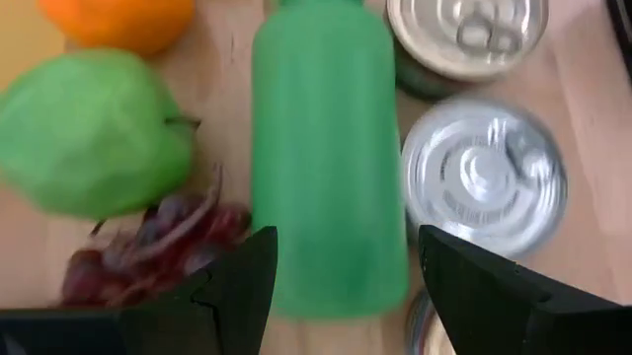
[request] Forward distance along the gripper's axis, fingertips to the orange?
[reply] around 79 mm
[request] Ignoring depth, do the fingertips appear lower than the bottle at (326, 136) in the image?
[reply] yes
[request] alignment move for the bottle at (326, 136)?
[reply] left by 7 mm; up by 29 mm
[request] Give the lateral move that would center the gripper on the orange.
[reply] left by 101 mm
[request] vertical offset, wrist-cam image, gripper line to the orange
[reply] up by 75 mm
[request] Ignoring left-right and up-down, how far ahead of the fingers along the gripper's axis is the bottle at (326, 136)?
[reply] around 26 mm
